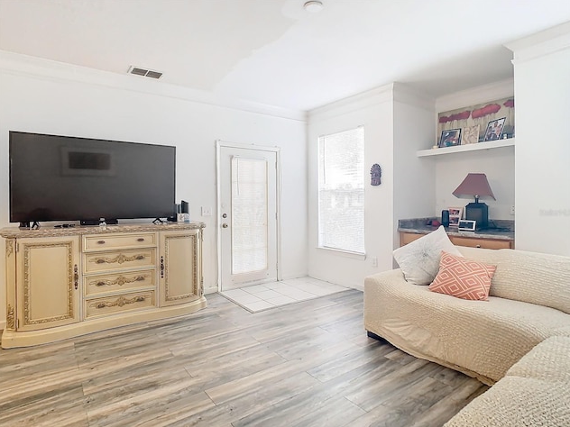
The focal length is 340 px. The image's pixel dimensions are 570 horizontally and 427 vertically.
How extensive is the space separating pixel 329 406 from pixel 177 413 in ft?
2.92

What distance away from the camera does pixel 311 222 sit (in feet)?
17.6

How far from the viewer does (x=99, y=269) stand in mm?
3234

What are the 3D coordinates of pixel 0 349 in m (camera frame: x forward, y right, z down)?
(2.80, -2.34, 1.12)

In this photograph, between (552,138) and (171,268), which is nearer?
(552,138)

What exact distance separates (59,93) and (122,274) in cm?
196

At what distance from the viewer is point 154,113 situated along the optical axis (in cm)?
400

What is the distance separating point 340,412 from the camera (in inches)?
77.2

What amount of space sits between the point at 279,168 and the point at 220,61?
1970mm

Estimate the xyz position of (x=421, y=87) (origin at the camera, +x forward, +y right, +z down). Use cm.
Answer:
(422, 170, -157)

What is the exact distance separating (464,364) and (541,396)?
3.94 ft

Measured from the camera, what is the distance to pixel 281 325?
3.33 m

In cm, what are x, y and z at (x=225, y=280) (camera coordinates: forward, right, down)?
(459, -80, 91)

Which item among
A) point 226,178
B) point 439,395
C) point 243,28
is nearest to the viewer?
point 439,395

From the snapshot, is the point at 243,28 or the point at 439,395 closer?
the point at 439,395

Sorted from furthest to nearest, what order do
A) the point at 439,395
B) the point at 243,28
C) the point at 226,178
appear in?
the point at 226,178 → the point at 243,28 → the point at 439,395

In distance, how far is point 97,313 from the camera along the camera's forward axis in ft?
10.6

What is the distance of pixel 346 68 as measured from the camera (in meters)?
3.59

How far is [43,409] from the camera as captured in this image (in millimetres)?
2009

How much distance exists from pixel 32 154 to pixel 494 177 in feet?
16.0

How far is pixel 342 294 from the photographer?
4.42 metres

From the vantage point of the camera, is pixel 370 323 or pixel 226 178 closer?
pixel 370 323

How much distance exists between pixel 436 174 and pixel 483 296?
2519 millimetres
